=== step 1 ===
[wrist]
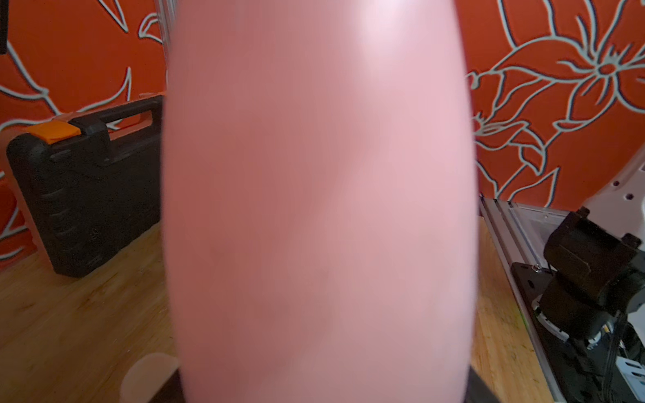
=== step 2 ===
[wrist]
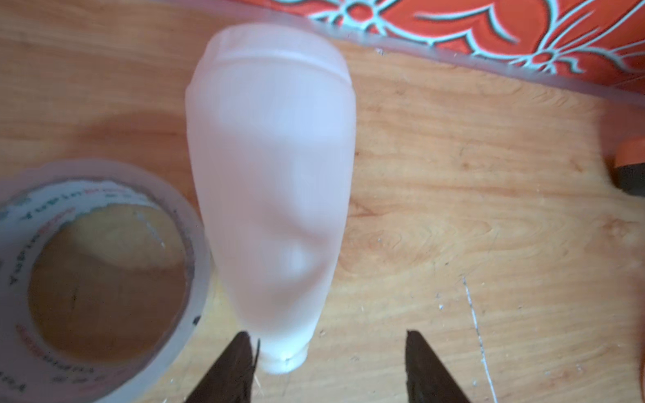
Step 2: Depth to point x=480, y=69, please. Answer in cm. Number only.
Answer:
28.3
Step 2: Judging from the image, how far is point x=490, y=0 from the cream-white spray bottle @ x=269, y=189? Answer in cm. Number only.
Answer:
26.6
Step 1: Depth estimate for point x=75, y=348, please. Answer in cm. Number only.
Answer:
31.1
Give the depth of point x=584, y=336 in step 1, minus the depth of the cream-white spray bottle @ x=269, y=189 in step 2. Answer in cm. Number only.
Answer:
21.6
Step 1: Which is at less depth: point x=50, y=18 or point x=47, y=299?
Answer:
point x=47, y=299
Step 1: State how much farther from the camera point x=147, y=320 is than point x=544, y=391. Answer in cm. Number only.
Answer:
4.9
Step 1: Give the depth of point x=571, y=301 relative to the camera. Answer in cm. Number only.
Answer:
32.2
